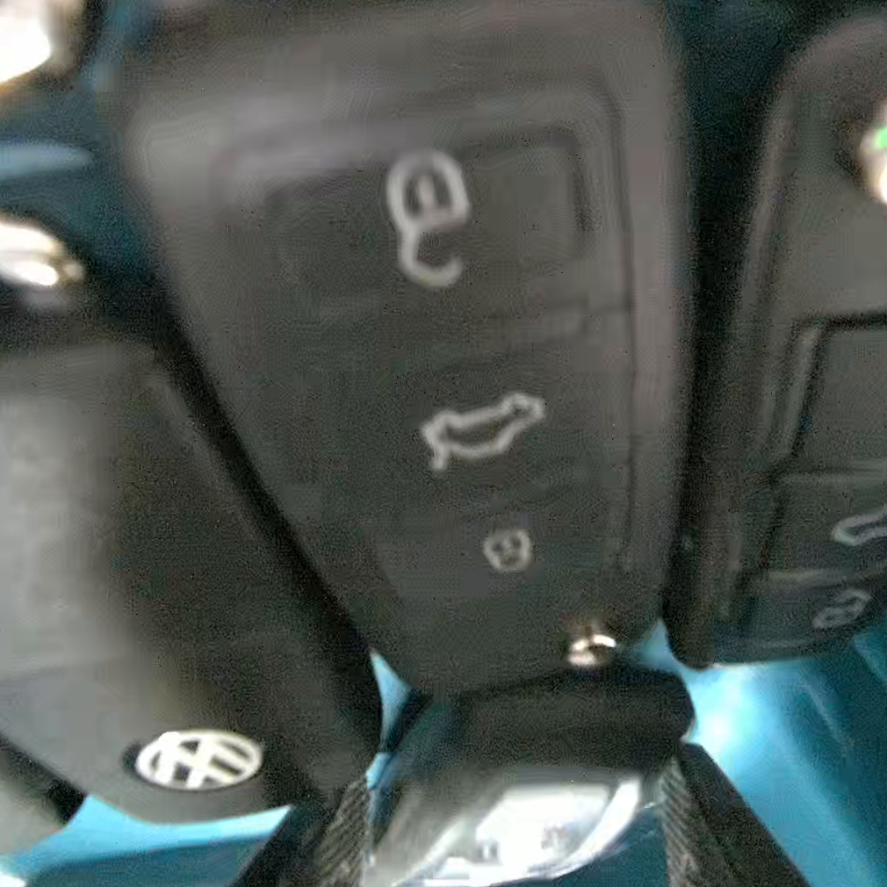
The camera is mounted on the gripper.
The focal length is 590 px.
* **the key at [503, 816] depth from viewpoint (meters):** 0.070
